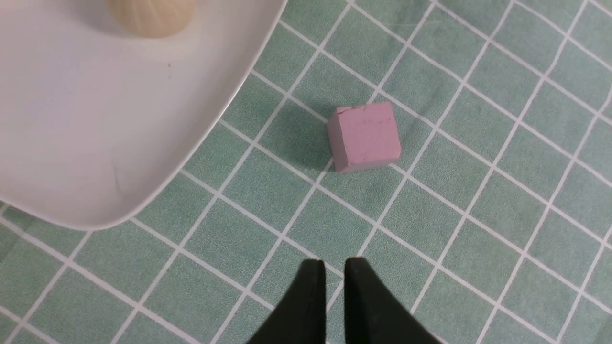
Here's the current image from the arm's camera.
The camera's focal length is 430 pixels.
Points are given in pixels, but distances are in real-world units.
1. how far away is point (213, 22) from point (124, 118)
Approx. 85 millimetres
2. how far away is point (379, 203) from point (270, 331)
Approx. 224 millimetres
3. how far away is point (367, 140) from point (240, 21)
Approx. 118 millimetres
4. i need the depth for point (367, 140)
Approx. 264 millimetres
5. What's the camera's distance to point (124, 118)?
Approx. 271 millimetres
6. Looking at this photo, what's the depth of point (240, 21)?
Approx. 290 millimetres
